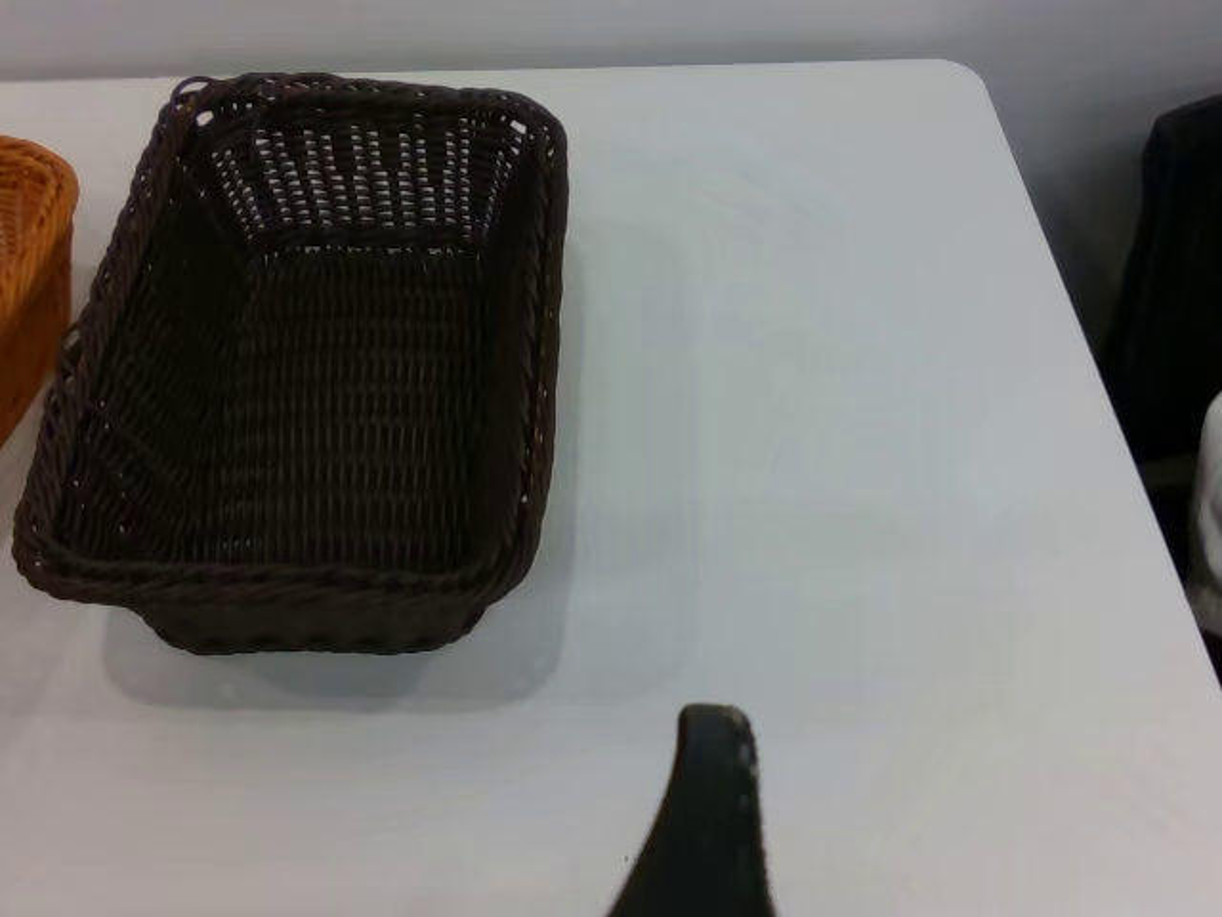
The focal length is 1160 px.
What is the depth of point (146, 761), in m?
0.49
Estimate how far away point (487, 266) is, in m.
0.65
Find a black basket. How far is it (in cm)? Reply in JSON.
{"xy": [308, 365], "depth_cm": 60.9}
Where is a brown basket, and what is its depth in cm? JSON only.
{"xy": [29, 268], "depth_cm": 56.4}
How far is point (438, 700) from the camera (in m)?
0.50
